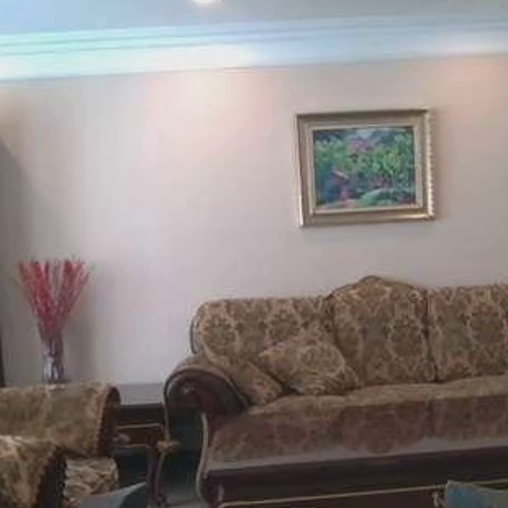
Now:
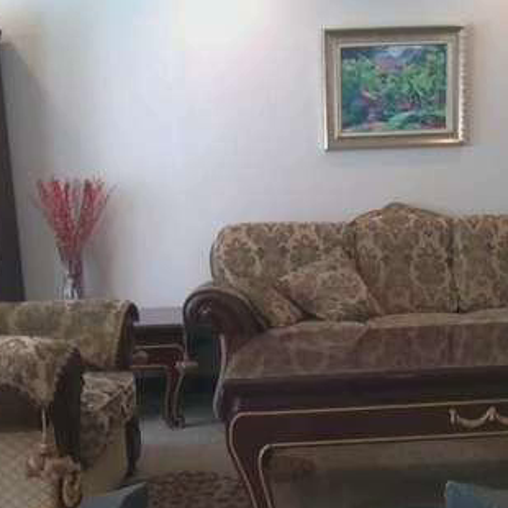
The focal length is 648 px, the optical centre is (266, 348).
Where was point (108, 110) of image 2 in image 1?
[88, 192]
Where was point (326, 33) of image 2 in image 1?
[299, 117]
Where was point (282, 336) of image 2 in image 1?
[263, 414]
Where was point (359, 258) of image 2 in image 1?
[337, 331]
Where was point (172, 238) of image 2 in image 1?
[152, 314]
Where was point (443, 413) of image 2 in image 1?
[426, 496]
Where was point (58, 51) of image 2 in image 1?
[39, 137]
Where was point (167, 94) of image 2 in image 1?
[146, 176]
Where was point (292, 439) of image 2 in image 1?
out of view
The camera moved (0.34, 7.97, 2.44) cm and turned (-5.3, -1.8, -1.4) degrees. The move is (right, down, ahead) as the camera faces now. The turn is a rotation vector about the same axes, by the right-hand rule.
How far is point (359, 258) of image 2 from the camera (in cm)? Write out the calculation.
Same point in image 1: (337, 331)
Lens distortion: small
With the camera's turn undone = (337, 331) rotated by (5.3, 1.8, 1.4) degrees = (359, 273)
Disparity in y = 273 − 258 = 15 px
Pixels from centre = 273 − 348 = -75 px
Depth = (focal length × move down − pixels from centre × move ahead) / disparity = (648 × 7.97 − (-75) × 2.44) / 15 = (5164.56 − (-183)) / 15 = 5347.56 / 15 = 356.5 cm
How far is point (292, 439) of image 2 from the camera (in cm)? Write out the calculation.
Same point in image 1: out of view, so can't triangulate
Depth by eye ≈ 178.3 cm
